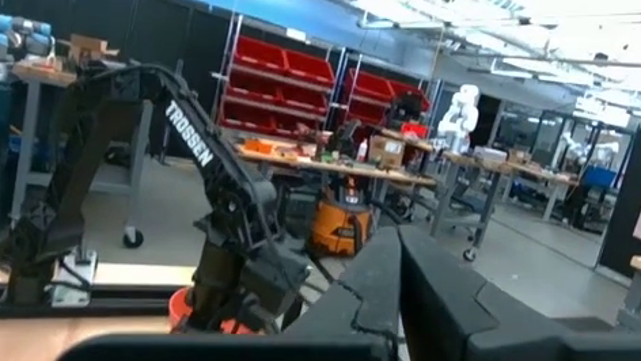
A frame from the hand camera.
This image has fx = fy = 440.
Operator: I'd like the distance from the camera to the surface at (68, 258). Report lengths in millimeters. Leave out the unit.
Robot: 817
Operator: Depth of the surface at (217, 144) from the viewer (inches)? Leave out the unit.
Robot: 21.6
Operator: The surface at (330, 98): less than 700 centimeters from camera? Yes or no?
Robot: yes
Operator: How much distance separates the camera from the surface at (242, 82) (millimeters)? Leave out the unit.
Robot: 4270
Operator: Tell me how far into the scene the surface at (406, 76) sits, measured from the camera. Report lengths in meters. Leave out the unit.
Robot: 5.127
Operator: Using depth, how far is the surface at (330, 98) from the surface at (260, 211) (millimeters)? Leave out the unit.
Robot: 4186
